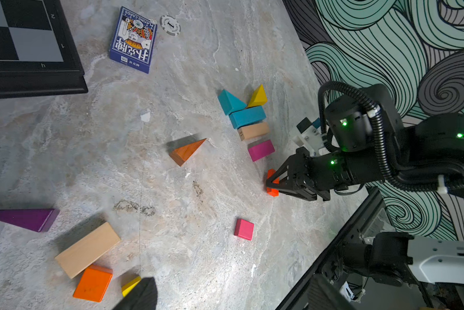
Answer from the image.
Is a left pan the correct fix for the beige block seen at 84,252 being off-centre?
yes
Dragging both straight at the camera, does the pink cube seen at 262,150 reach it after the beige block seen at 84,252?
yes
Turn this photo 90° to the right: does the pink cube seen at 262,150 end up above or below the beige block seen at 84,252?
below
In which direction, rightward or leftward from the camera, would a sideways sweep of the orange block seen at 92,287 bring it into contact with the pink cube seen at 262,150?
rightward
Would a gripper nudging the orange block seen at 92,287 straight to the image's vertical midline push it left or right?
right
Relative to the pink cube seen at 262,150, does the orange block seen at 92,287 belong to the background or the foreground of the shot?
the foreground
